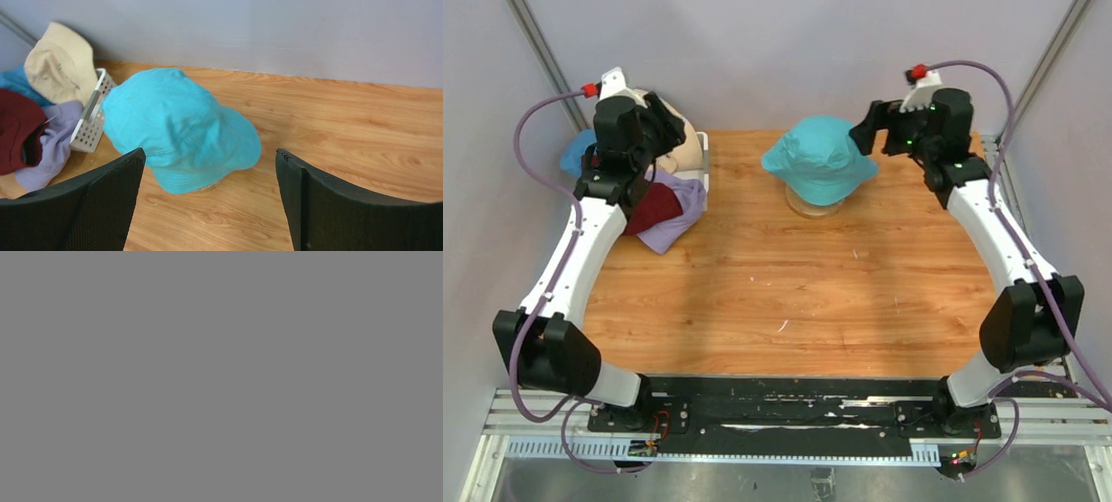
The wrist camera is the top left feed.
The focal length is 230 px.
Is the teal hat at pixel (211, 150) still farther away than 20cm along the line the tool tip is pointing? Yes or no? no
